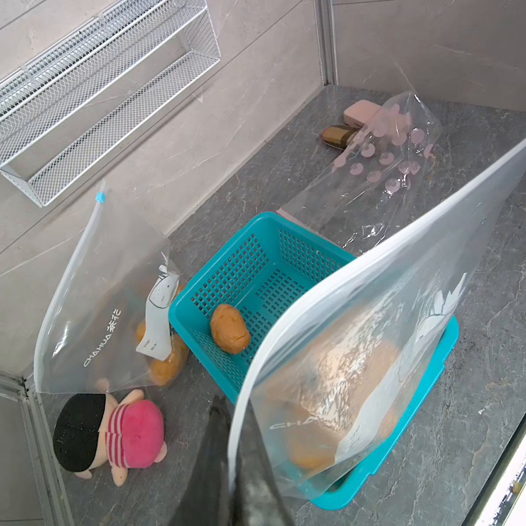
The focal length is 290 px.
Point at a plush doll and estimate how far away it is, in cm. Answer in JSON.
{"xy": [103, 430], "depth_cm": 46.7}
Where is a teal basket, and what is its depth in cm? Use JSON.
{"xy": [272, 261], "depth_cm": 59.6}
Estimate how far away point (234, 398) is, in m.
0.383
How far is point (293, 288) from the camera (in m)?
0.562
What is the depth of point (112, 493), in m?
0.473
